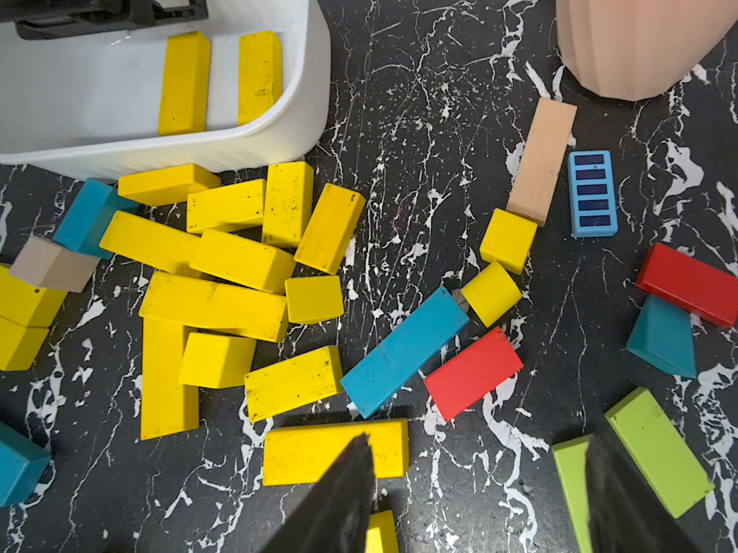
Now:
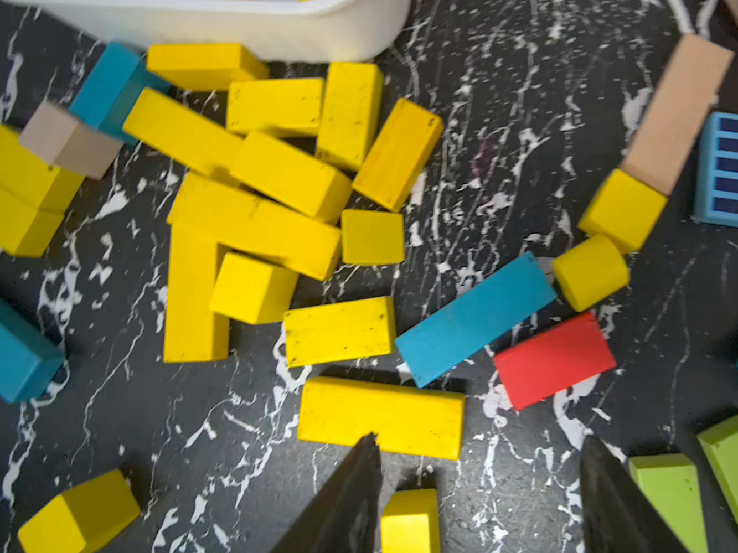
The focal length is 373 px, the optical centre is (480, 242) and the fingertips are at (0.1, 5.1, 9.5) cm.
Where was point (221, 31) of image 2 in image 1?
[177, 157]
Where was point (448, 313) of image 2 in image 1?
[382, 349]
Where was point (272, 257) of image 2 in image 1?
[230, 330]
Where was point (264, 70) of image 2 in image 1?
[216, 179]
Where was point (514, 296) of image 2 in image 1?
[434, 325]
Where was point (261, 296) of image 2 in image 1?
[222, 362]
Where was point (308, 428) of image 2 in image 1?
[272, 474]
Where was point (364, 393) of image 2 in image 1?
[319, 432]
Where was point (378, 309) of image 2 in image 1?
[323, 357]
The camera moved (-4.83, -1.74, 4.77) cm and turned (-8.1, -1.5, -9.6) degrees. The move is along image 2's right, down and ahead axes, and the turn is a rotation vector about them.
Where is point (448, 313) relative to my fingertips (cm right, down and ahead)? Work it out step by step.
Same point in image 1: (382, 349)
Lens distortion: small
Corrected for the turn = (382, 349) rotated by (8.1, 1.5, 9.6) degrees = (383, 277)
Parallax in x = 383 - 448 = -65 px
Pixels from centre = 383 - 480 = -97 px
Depth = (focal length · move right - pixels from centre · move ahead) / parallax = (373 · (-4.83) - (-97) · 4.77) / (-65) = (-1801.59 - (-462.69)) / (-65) = -1338.9 / (-65) = 20.6 cm
Right of the camera ≈ -1.8 cm
Down from the camera ≈ 3.6 cm
Offset = (right, down, depth) - fingertips = (-1.8, 3.6, 20.6) - (0.1, 5.1, 9.5) = (-1.9, -1.5, 11.1) cm
Between the fingers? no
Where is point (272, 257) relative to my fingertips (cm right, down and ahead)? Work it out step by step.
Same point in image 1: (230, 330)
Lens distortion: small
Corrected for the turn = (230, 330) rotated by (8.1, 1.5, 9.6) degrees = (241, 235)
Parallax in x = 241 - 272 = -31 px
Pixels from centre = 241 - 480 = -239 px
Depth = (focal length · move right - pixels from centre · move ahead) / parallax = (373 · (-4.83) - (-239) · 4.77) / (-31) = (-1801.59 - (-1140.03)) / (-31) = -661.56 / (-31) = 21.3 cm
Right of the camera = (x - centre x) · depth / focal length = (272 - 480) · 21.3 / 373 = -11.9 cm
Down from the camera = (y - centre y) · depth / focal length = (257 - 242) · 21.3 / 373 = 0.9 cm
Offset = (right, down, depth) - fingertips = (-11.9, 0.9, 21.3) - (0.1, 5.1, 9.5) = (-12.0, -4.2, 11.8) cm
Between the fingers? no
